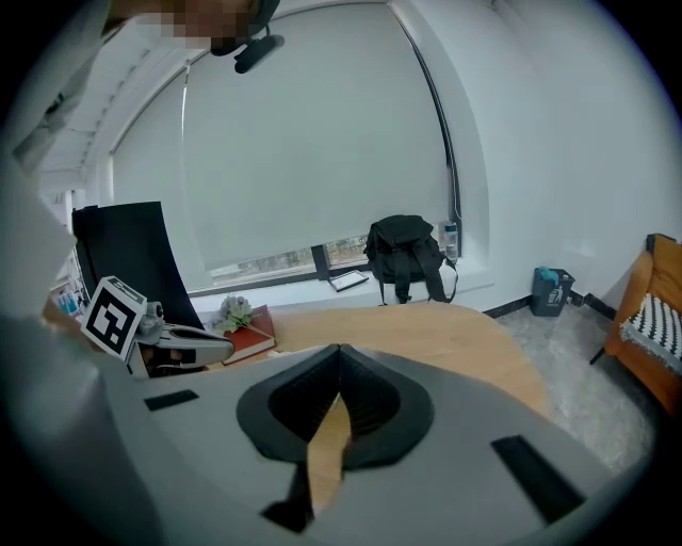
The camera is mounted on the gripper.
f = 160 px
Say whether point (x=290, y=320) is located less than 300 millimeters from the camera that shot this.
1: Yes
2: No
2
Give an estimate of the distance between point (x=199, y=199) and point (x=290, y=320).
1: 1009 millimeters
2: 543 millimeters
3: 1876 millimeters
1
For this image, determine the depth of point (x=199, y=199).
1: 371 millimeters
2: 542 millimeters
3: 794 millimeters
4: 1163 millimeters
3
